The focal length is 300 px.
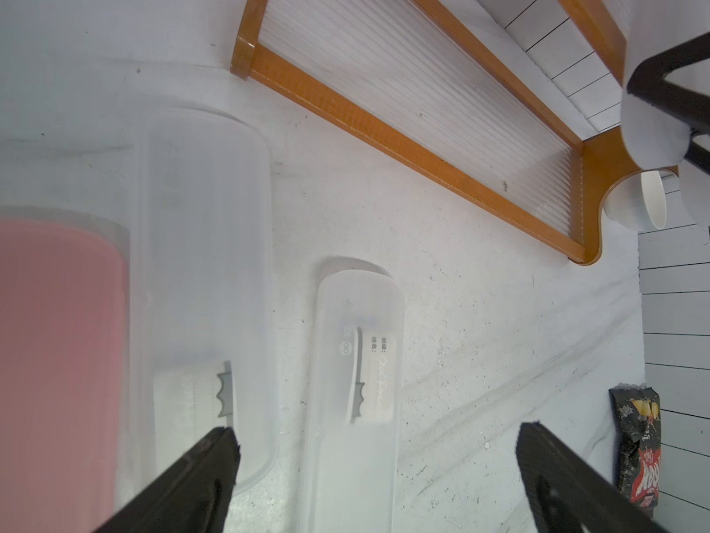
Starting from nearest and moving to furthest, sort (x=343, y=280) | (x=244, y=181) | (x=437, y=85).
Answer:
(x=244, y=181) < (x=343, y=280) < (x=437, y=85)

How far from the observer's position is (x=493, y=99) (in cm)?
36.8

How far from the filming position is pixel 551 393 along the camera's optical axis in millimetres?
385

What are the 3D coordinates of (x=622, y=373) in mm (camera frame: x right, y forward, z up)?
(475, 510, -178)

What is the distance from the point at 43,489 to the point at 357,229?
22.2 cm

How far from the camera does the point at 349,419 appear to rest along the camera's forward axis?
232mm

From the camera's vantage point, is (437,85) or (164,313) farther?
(437,85)

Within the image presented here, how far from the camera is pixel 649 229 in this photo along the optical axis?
494mm

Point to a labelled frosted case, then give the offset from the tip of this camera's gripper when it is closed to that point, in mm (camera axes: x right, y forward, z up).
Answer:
[353,392], offset (-5, 139, -42)

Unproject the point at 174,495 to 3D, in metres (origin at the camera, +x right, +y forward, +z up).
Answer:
(-0.038, 0.064, -0.045)

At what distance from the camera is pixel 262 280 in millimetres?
210

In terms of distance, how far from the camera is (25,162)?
158 mm

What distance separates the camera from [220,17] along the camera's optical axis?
0.706 feet

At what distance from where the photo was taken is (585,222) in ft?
1.457

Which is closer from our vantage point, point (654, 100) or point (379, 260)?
point (654, 100)

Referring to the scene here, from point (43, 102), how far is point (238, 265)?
12.3 cm

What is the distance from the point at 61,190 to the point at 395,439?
263mm

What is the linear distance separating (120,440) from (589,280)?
0.605 meters
